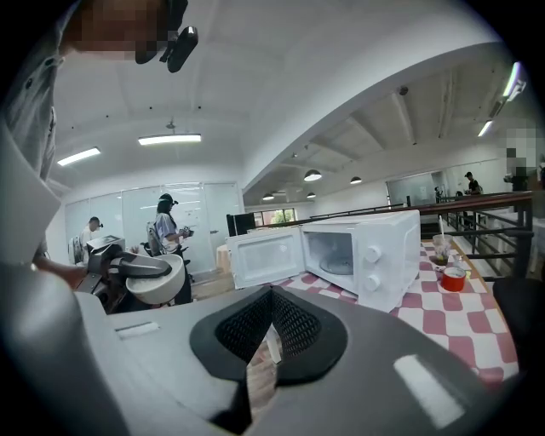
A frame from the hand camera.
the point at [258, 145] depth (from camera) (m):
2.59
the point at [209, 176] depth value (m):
3.22
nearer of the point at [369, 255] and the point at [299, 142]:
point at [369, 255]
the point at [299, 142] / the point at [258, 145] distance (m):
1.23
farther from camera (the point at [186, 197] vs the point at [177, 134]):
point at [186, 197]
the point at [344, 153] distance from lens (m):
4.14
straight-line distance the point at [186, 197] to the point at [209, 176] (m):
0.85
